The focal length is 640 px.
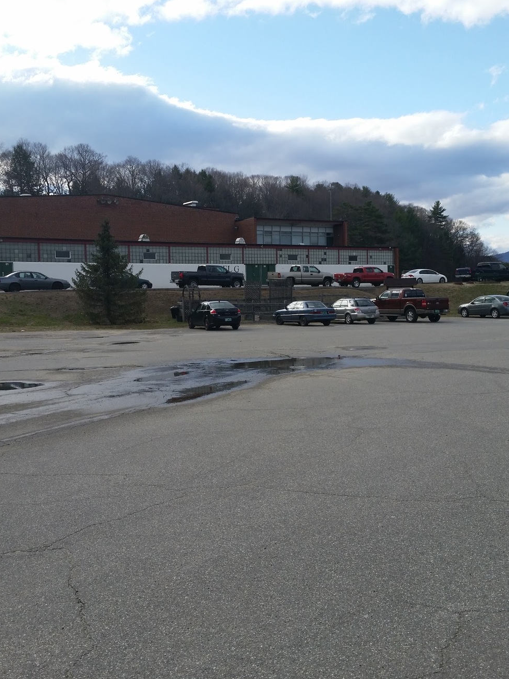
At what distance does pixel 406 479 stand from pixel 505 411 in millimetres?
4180

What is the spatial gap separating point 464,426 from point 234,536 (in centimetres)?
493

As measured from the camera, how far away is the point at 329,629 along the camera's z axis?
3.68 meters

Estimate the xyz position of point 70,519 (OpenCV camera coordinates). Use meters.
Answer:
(-1.59, 1.56, 5.57)

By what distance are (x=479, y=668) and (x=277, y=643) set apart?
1.06 meters

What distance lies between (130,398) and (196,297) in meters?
37.2

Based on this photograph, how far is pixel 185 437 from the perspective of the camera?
8625 mm

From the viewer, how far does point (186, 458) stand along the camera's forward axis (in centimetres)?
754

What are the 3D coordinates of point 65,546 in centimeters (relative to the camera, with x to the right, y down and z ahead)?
(-146, 160, 496)

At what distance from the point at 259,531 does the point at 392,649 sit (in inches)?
72.1

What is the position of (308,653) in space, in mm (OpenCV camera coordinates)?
(290, 1687, 3453)

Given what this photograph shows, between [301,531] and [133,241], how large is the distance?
59.5 m

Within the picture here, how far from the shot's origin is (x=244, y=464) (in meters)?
7.15

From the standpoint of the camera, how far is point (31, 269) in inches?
2190

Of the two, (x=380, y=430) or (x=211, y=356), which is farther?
(x=211, y=356)

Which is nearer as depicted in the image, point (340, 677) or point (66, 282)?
point (340, 677)

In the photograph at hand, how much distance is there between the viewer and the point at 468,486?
6.30 metres

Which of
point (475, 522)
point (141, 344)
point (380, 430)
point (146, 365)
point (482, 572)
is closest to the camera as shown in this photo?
point (482, 572)

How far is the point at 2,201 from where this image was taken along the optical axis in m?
67.8

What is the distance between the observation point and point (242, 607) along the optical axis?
12.9 ft

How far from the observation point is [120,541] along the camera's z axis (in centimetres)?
503

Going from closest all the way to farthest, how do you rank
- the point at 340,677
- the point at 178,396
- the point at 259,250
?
the point at 340,677, the point at 178,396, the point at 259,250

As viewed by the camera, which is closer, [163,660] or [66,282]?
[163,660]
